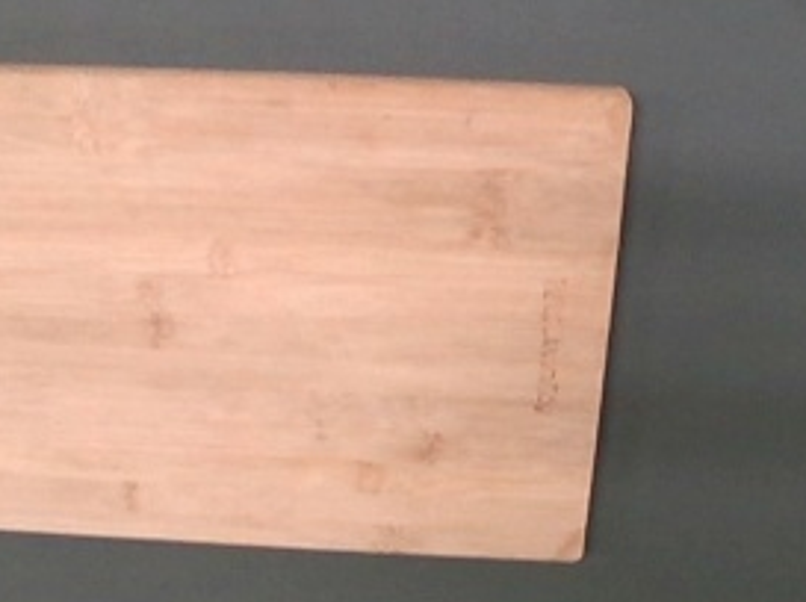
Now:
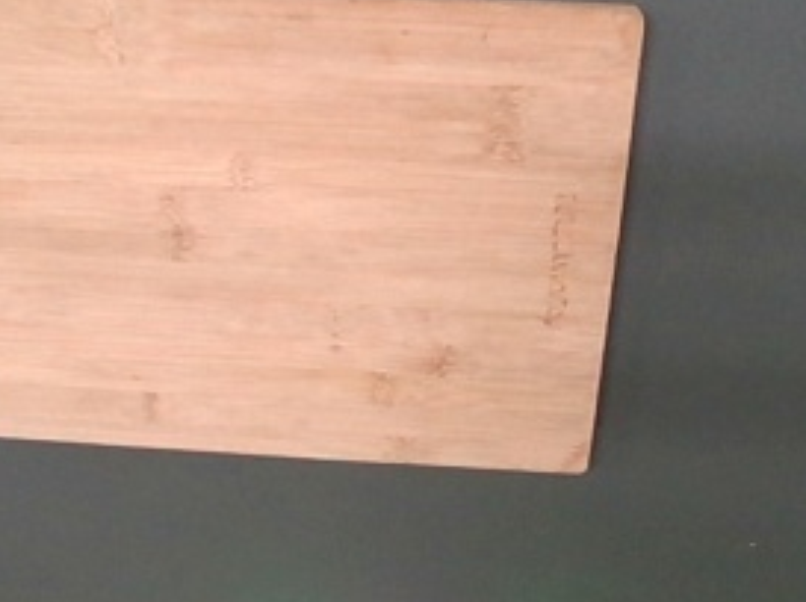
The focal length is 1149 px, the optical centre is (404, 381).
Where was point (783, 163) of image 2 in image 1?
[778, 245]
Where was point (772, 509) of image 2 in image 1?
[773, 595]
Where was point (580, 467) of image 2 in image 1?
[574, 555]
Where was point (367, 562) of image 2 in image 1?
out of view
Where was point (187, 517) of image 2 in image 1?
out of view
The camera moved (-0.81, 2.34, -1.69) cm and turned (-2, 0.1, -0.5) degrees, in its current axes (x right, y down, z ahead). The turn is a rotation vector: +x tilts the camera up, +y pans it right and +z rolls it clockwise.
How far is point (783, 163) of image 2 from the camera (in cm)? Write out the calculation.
In image 1: (778, 245)
Lens distortion: small
With the camera's turn undone = (778, 245) rotated by (2, -0.1, 0.5) degrees = (779, 208)
Shift in y = 208 - 163 = 45 px
Pixels from centre = 208 - 381 = -173 px
Depth = (focal length * move down - pixels from centre * move ahead) / shift = (1149 * 2.34 - (-173) * (-1.69)) / 45 = (2688.66 - 292.37) / 45 = 2396.29 / 45 = 53.3 cm
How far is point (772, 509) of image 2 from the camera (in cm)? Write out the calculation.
In image 1: (773, 595)
Lens distortion: small
With the camera's turn undone = (773, 595) rotated by (2, -0.1, 0.5) degrees = (767, 557)
Shift in y = 557 - 509 = 48 px
Pixels from centre = 557 - 381 = 176 px
Depth = (focal length * move down - pixels from centre * move ahead) / shift = (1149 * 2.34 - 176 * (-1.69)) / 48 = (2688.66 - (-297.44)) / 48 = 2986.1 / 48 = 62.2 cm
